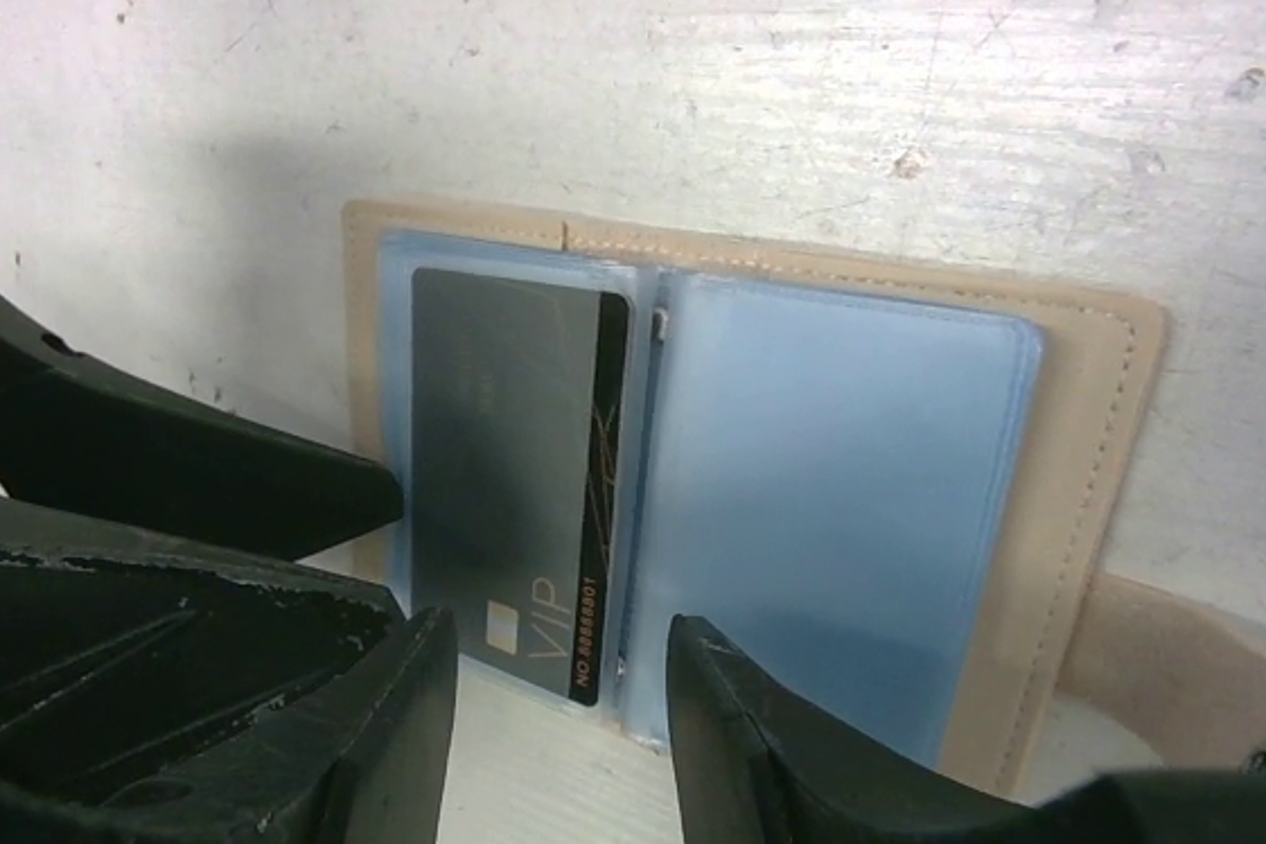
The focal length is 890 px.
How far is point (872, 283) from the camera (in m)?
0.15
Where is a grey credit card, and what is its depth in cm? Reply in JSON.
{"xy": [520, 362], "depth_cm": 17.8}
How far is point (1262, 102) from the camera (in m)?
0.11
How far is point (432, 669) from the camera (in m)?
0.12
